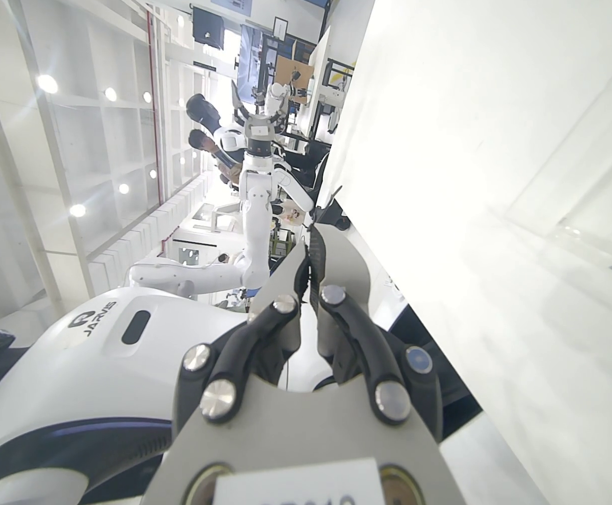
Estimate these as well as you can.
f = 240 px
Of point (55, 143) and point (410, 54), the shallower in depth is point (410, 54).
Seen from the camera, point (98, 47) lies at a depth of 333.7 cm.
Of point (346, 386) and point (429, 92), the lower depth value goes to point (346, 386).
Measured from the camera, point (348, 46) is 265.8 cm away.
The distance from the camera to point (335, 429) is 5.5 cm.
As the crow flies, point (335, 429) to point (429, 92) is 38.7 cm.
